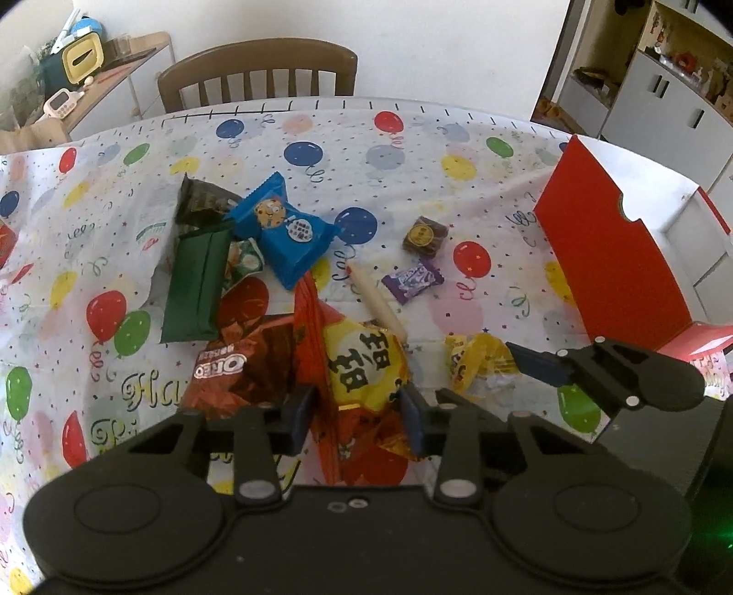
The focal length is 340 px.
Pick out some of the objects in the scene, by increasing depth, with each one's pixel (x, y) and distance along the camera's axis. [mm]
- yellow candy wrapper: [367, 364], 153 mm
- brown wrapped candy: [252, 365], 168 mm
- yellow candy wrapper: [484, 356], 196 mm
- brown wrapped candy: [202, 203], 242 mm
- beige stick: [379, 307], 248 mm
- blue snack packet: [290, 240], 252 mm
- purple candy: [407, 284], 258 mm
- brown Oreo packet: [426, 236], 264 mm
- white cabinet: [118, 108], 533 mm
- wooden chair: [291, 54], 564 mm
- white cabinet: [144, 79], 605 mm
- white cabinet: [157, 109], 717 mm
- white cabinet: [577, 100], 1921 mm

